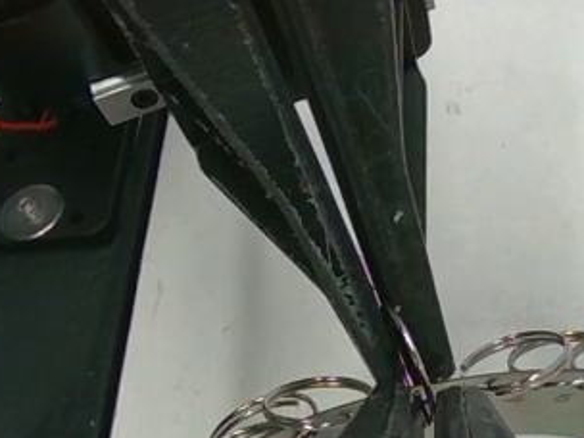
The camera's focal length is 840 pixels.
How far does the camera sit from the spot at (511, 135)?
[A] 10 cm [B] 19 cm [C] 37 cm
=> [C] 37 cm
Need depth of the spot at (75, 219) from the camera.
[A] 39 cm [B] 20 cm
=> [A] 39 cm
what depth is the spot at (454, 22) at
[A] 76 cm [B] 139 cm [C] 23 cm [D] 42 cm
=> [D] 42 cm
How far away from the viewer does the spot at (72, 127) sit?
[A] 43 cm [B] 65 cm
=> [A] 43 cm
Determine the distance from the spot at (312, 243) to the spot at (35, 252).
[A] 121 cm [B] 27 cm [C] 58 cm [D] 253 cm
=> [B] 27 cm
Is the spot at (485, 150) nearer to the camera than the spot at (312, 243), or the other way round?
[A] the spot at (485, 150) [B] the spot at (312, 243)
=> [B] the spot at (312, 243)
